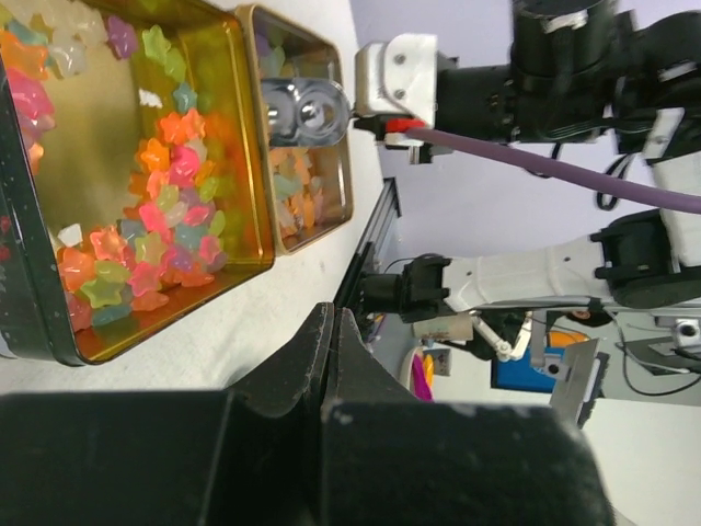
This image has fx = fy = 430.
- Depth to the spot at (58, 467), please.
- The camera is separated from the spot at (58, 467) by 3.0 centimetres.
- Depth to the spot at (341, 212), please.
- The camera is separated from the spot at (341, 212) by 50.0 centimetres.
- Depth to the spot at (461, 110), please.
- The camera is separated from the spot at (461, 110) by 31.0 centimetres.
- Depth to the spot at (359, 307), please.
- The camera is separated from the spot at (359, 307) by 65.1 centimetres.
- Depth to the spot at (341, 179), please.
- The camera is separated from the spot at (341, 179) by 48.8 centimetres.
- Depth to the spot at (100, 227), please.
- The camera is separated from the spot at (100, 227) by 23.6 centimetres.
